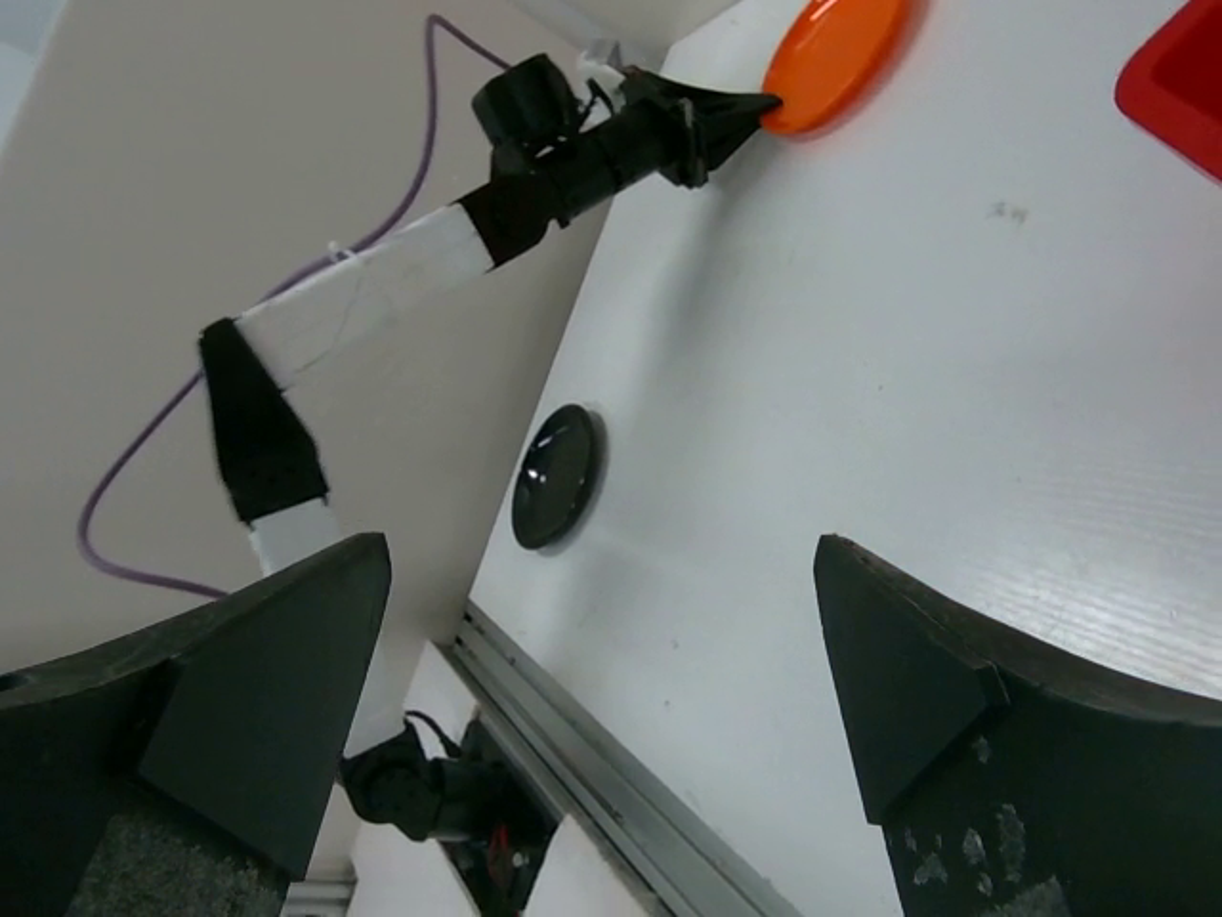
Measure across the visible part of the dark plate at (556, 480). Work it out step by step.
True size ≈ 14.6 cm
Edges: (529, 549), (585, 409)
Apparent size = sqrt((585 - 529)^2 + (549 - 409)^2) = 151 px
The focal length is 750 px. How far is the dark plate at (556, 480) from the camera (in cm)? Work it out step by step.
Distance from the camera = focal length * true size / apparent size = 750 * 14.6 / 151 = 72.5 cm
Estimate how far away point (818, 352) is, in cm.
49.6
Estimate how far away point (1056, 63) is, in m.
0.41
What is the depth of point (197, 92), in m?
0.73
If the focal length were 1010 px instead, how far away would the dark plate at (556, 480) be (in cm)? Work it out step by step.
Distance from the camera = focal length * true size / apparent size = 1010 * 14.6 / 151 = 97.7 cm
